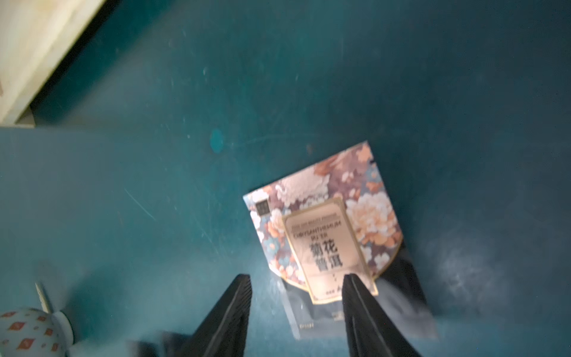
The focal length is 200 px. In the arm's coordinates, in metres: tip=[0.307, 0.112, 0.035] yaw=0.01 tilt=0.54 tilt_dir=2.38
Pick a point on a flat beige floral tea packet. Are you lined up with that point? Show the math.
Flat beige floral tea packet: at (324, 222)
Going straight down, the gripper lands at: (308, 262)
Offset right in the image ≈ 0.010 m
Offset up in the image ≈ 0.024 m
Image right, in the arm's axes = (cos(yaw), sin(yaw)) = (cos(0.01), sin(0.01)) = (1.000, 0.010)
Image up, in the arm's axes = (-sin(yaw), cos(yaw)) = (-0.010, 1.000)
Move = offset right × image right + offset up × image up = 0.010 × (1.000, 0.010) + 0.024 × (-0.010, 1.000) = (0.010, 0.024) m
Target = tip + move = (0.307, 0.112) + (0.010, 0.024) = (0.317, 0.136) m
Length of the move = √(0.010² + 0.024²) = 0.026 m
Lined up (within 0.02 m)? 0.026 ≥ 0.02, so no
